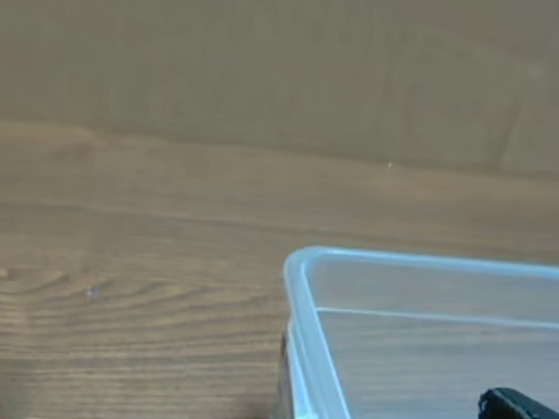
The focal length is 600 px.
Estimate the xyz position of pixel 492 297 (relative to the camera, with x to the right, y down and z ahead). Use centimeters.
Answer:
(10.2, 4.3, 30.8)

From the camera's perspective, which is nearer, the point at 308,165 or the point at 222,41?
the point at 222,41

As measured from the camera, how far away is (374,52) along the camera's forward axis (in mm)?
601

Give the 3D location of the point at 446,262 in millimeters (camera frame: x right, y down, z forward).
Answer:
(78, 25, 300)

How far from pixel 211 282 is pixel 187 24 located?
10.69 inches

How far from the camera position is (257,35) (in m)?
0.572

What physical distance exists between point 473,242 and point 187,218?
246mm

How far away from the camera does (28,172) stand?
19.09 inches

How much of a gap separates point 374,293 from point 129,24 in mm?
378

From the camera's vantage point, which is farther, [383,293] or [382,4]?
[382,4]

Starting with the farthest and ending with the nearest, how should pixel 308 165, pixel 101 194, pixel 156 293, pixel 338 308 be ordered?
pixel 308 165 → pixel 101 194 → pixel 156 293 → pixel 338 308

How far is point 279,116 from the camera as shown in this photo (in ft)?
2.028

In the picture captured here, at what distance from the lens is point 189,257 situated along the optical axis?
43.1 centimetres

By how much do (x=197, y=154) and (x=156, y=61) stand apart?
0.099m

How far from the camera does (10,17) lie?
1.714 feet

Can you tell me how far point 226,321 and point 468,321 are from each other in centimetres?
14.3

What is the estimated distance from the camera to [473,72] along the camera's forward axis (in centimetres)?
62.8

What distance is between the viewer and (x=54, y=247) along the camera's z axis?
15.88 inches

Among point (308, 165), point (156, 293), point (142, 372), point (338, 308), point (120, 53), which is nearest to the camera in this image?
point (338, 308)

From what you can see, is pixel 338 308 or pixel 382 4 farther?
pixel 382 4

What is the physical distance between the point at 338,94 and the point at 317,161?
2.80 inches

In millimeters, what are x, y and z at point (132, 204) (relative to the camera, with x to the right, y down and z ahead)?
(-121, -5, 479)

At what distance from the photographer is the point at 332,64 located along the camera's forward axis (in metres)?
0.600
